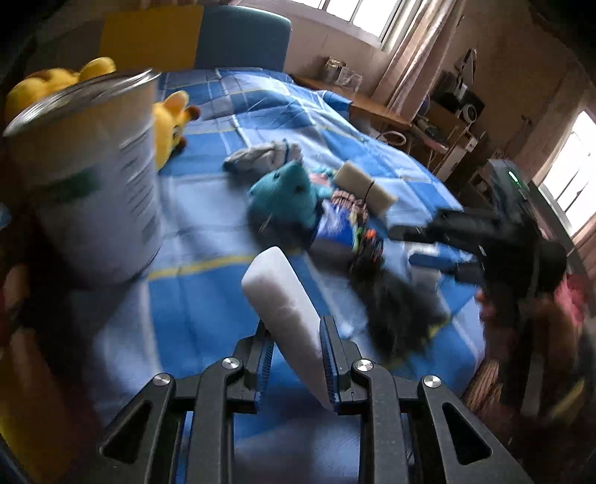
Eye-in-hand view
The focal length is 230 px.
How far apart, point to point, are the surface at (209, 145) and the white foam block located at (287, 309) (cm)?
Approximately 34.8 cm.
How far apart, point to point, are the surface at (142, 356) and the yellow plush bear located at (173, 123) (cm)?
Approximately 26.9 cm.
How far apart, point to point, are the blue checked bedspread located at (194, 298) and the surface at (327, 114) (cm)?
Approximately 54.3 cm.
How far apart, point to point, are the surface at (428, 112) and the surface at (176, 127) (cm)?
Approximately 212.9 cm.
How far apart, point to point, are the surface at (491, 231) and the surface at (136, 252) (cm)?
Approximately 28.4 cm.
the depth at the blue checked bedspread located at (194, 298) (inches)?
Approximately 7.4 in.
